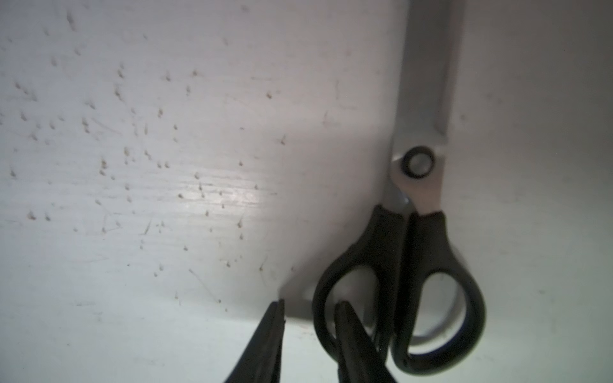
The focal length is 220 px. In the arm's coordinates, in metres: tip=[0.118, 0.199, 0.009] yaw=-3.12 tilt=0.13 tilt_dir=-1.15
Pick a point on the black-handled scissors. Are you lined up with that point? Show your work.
Black-handled scissors: at (417, 198)
Going straight down, the gripper lands at: (306, 309)
Offset right in the picture ≈ 0.040 m
Offset up in the picture ≈ 0.051 m
Picture right, in the arm's axes = (cos(yaw), sin(yaw)) = (cos(-3.12), sin(-3.12)) = (-1.000, -0.022)
Picture up, in the arm's axes = (-sin(yaw), cos(yaw)) = (0.022, -1.000)
Move = offset right × picture right + offset up × picture up = 0.040 × (-1.000, -0.022) + 0.051 × (0.022, -1.000) = (-0.039, -0.052) m
New position = tip + move = (0.118, 0.199) + (-0.039, -0.052) = (0.079, 0.147) m
Length of the move = √((-0.039)² + (-0.052)²) = 0.065 m
Lined up (within 0.02 m)? 0.065 ≥ 0.02, so no
